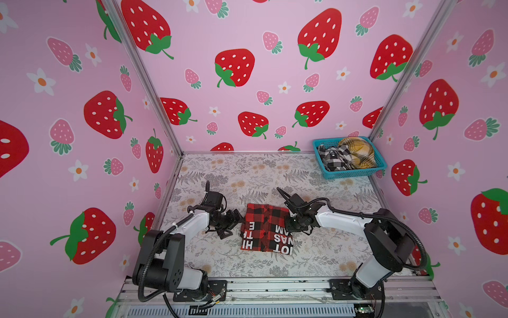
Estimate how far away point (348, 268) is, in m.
0.81
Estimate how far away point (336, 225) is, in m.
0.58
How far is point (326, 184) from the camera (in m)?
1.08
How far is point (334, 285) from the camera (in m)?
0.76
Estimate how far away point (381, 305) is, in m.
0.70
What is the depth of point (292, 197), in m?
0.73
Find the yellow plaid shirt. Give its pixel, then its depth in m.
(363, 152), 1.081 m
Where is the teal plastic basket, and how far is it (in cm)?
(381, 165), 106.3 cm
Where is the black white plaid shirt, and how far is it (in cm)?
(334, 159), 106.4 cm
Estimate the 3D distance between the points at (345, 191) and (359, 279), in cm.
50.1
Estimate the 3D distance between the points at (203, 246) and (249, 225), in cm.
22.4
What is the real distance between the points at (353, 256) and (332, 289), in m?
0.17
